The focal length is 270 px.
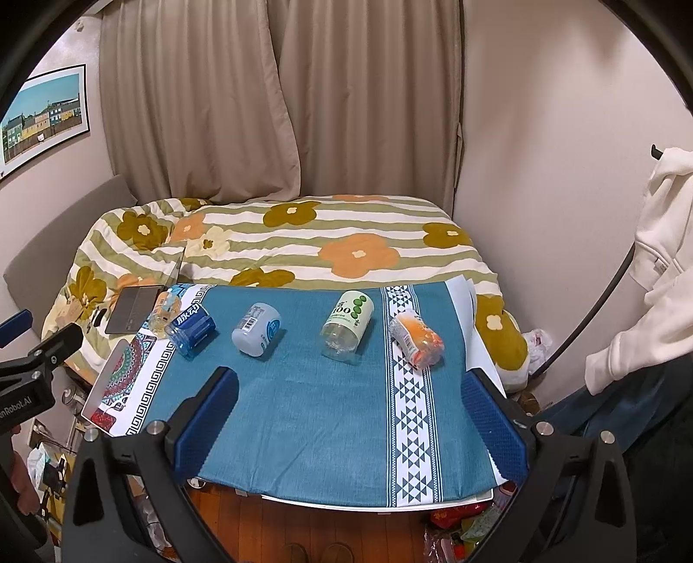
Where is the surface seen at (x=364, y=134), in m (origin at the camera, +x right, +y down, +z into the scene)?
(0.093, -0.887, 1.271)

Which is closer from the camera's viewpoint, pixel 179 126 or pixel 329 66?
pixel 329 66

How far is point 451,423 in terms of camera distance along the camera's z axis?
0.324 meters

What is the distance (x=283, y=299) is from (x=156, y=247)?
104.7 cm

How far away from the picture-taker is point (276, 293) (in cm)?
54.7

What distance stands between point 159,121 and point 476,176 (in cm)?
183.2

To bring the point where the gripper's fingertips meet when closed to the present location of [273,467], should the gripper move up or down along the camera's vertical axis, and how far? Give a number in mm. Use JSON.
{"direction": "down", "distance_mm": 189}

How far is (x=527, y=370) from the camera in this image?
0.567 metres

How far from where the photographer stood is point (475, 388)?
97mm

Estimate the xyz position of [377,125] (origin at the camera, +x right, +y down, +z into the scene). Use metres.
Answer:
(0.172, -0.947, 1.261)

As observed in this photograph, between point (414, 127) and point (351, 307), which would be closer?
point (351, 307)

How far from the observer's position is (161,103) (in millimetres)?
946

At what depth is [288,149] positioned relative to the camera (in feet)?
3.904

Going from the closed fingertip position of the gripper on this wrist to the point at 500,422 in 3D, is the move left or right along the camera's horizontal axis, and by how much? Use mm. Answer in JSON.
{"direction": "right", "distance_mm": 53}

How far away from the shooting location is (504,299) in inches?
38.94

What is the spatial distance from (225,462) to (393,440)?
0.233 meters

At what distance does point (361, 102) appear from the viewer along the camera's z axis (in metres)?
1.151

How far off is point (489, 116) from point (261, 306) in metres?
1.246

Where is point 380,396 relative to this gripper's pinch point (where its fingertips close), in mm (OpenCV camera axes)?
(47, 112, 240)

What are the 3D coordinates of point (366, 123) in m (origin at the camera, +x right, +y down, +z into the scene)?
(0.106, -0.937, 1.230)

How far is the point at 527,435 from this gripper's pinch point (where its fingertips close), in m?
0.088

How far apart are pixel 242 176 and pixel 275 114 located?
444 mm

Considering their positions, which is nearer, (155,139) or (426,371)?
(426,371)

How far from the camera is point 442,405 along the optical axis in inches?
13.77

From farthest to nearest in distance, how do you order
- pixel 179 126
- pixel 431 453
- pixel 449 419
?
pixel 179 126
pixel 449 419
pixel 431 453

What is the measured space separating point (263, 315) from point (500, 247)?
1.020 metres

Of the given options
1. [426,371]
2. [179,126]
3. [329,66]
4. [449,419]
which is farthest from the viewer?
[179,126]
